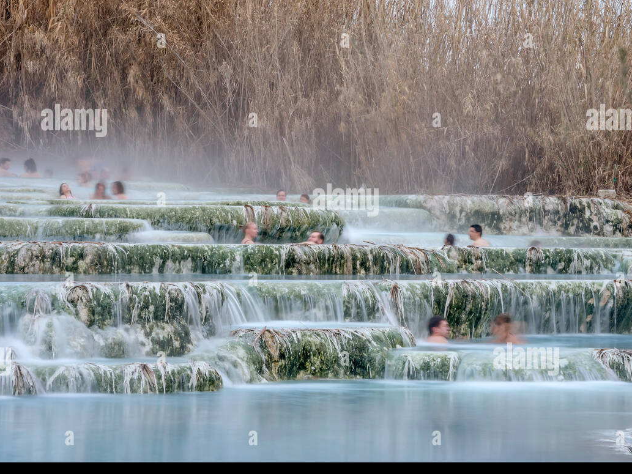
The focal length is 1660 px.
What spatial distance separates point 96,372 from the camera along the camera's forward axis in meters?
9.41

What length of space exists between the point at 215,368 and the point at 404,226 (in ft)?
28.4

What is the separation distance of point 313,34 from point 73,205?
8788mm

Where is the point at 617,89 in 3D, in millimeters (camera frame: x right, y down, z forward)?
(3854, -1884, 21144)

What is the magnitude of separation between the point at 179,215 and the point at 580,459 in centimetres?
897

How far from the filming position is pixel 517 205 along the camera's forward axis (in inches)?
754

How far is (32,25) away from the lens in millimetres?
24376

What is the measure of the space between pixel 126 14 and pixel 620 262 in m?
10.7

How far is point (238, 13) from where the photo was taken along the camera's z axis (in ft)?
77.5

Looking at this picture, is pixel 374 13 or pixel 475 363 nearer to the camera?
pixel 475 363

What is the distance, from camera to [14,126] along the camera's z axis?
24.8 m

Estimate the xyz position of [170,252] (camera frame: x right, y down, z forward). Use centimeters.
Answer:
(-119, 13, 1359)

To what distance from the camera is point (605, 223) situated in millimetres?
19302

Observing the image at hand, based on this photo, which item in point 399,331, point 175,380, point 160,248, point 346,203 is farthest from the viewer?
point 346,203

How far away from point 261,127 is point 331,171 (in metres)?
1.28

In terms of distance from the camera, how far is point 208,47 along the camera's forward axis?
944 inches

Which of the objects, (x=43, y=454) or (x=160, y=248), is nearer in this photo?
(x=43, y=454)

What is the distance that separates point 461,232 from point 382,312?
665cm

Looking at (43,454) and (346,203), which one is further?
(346,203)

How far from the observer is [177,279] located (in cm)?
1302

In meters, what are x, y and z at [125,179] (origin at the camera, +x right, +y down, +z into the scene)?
(-2.59, -0.78, 22.62)

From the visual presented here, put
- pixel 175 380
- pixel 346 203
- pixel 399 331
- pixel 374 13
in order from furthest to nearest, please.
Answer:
1. pixel 374 13
2. pixel 346 203
3. pixel 399 331
4. pixel 175 380

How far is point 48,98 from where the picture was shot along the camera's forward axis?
2447cm
